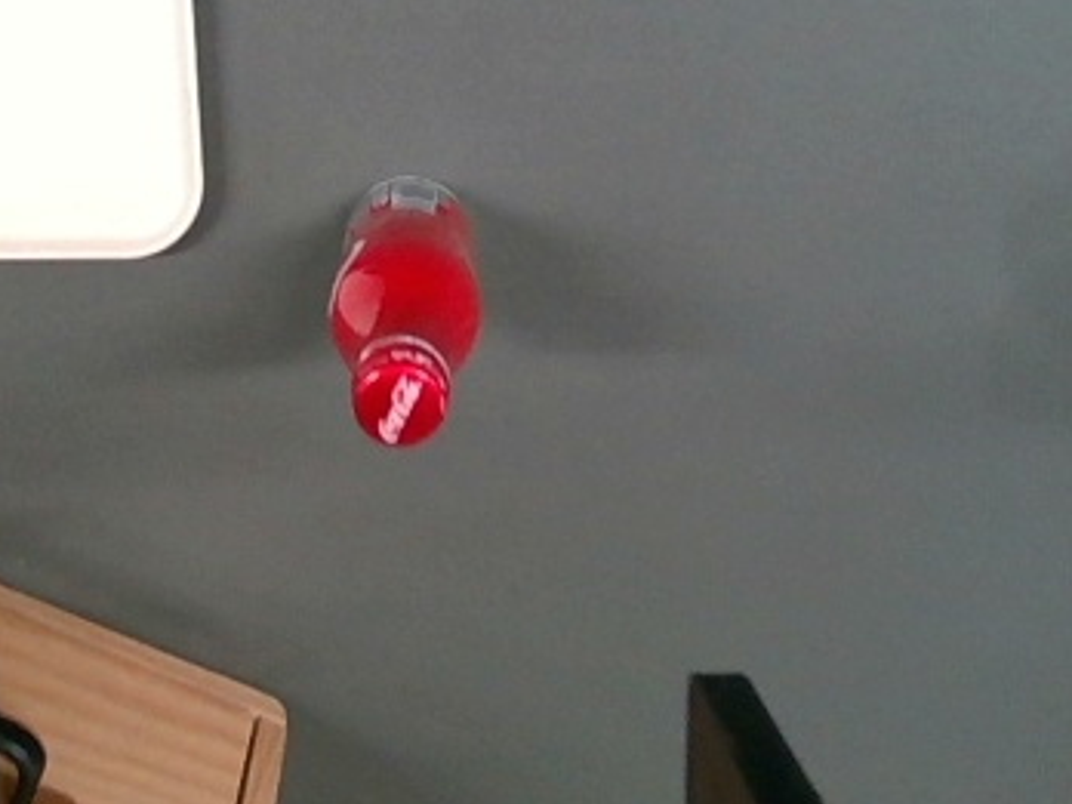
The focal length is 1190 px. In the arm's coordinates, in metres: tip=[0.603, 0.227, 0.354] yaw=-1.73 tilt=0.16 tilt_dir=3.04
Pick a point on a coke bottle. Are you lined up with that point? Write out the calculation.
Coke bottle: at (408, 315)
Where the gripper would land: (370, 174)
Gap right in the picture: about 0.013 m
Gap up in the picture: about -0.018 m
Picture right, in the arm's axes = (cos(yaw), sin(yaw)) = (cos(-1.73), sin(-1.73)) = (-0.159, -0.987)
Picture up, in the arm's axes = (-sin(yaw), cos(yaw)) = (0.987, -0.159)
Move = gap right * picture right + gap up * picture up = 0.013 * (-0.159, -0.987) + (-0.018) * (0.987, -0.159) = (-0.020, -0.010) m
New position = tip + move = (0.603, 0.227) + (-0.020, -0.010) = (0.583, 0.217) m
Length of the move = sqrt((-0.020)^2 + (-0.010)^2) = 0.022 m
Lined up (within 0.02 m)? 0.022 >= 0.02, so no
